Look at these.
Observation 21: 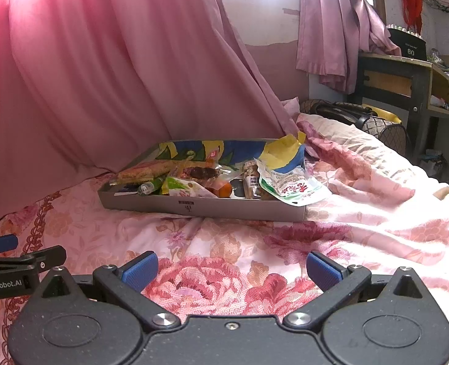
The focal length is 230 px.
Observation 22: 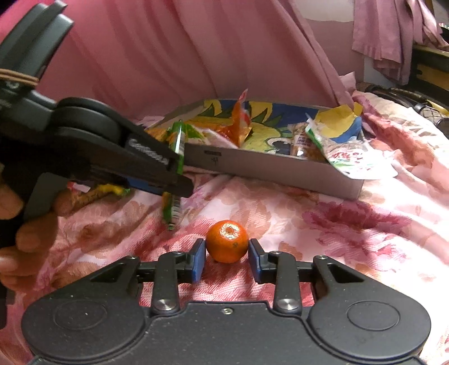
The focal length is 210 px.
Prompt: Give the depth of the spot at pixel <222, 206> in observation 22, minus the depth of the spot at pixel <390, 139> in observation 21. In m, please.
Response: -0.255

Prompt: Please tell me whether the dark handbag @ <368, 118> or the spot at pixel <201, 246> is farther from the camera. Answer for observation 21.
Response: dark handbag @ <368, 118>

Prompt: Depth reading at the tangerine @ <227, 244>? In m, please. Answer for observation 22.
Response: 0.130

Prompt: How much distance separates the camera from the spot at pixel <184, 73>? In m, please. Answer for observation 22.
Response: 0.447

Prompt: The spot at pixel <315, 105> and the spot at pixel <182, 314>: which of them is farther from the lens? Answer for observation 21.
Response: spot at pixel <315, 105>

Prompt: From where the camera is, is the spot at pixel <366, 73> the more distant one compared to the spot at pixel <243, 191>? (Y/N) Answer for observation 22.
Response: Y.

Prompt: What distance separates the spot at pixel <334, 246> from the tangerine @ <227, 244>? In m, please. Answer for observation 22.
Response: 0.098

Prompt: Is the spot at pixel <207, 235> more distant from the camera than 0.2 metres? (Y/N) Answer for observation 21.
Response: Y.

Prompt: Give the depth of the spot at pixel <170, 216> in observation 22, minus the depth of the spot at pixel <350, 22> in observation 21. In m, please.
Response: -0.401

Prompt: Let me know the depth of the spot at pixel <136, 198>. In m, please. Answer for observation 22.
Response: 0.227

